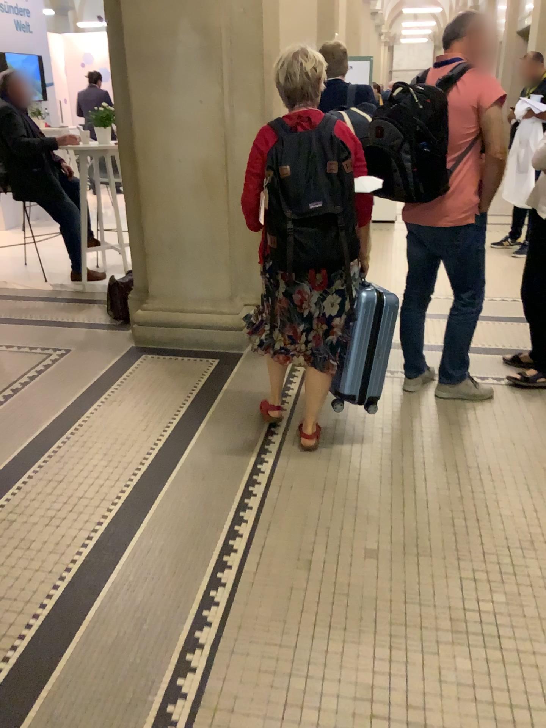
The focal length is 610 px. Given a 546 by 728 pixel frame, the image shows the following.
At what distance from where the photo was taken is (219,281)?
3.69 metres

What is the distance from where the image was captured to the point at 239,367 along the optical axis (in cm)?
358

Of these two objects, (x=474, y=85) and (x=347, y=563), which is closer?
(x=347, y=563)

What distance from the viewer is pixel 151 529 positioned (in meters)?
2.21

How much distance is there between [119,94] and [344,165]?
5.92 feet

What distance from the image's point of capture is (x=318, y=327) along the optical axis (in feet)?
7.93

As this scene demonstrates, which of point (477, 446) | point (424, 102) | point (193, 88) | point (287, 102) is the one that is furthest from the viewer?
point (193, 88)

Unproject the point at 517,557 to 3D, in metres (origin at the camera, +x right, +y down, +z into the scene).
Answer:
(0.82, 0.66, 2.05)

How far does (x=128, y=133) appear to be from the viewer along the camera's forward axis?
342cm

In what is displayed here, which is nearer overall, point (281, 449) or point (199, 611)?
point (199, 611)

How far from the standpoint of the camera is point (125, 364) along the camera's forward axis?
3617 mm

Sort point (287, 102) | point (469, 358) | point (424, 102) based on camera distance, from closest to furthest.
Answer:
point (287, 102)
point (424, 102)
point (469, 358)

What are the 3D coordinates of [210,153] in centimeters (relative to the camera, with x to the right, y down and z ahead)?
(-36, -116, 339)

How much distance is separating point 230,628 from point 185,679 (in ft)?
0.66

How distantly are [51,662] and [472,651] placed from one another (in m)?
1.17

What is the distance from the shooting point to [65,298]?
4.74m

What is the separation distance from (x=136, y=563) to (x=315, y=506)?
0.70 metres

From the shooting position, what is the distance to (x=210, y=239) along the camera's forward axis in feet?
11.8

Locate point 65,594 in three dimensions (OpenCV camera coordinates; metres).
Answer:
(-0.66, 0.73, 1.92)

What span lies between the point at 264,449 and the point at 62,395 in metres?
1.21

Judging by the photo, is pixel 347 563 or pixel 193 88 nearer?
pixel 347 563

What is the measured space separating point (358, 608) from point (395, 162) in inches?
70.4

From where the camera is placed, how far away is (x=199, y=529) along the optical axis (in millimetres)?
2213
